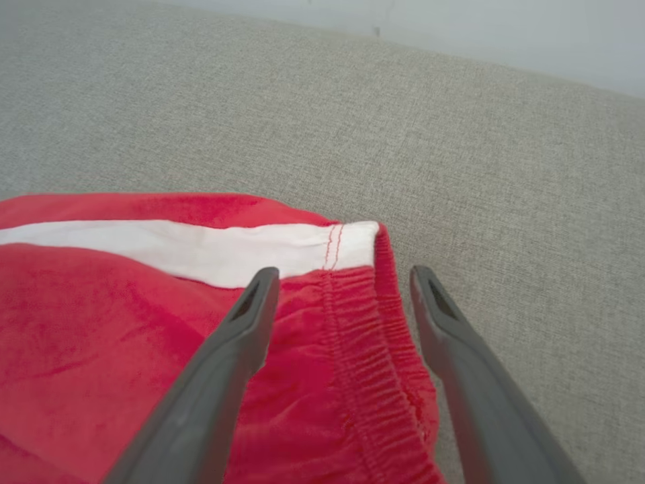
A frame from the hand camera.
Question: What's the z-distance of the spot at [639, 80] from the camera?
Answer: 29.6 cm.

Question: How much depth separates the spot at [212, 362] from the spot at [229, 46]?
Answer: 16.5 cm.

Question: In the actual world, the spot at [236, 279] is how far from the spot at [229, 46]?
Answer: 18.7 cm.

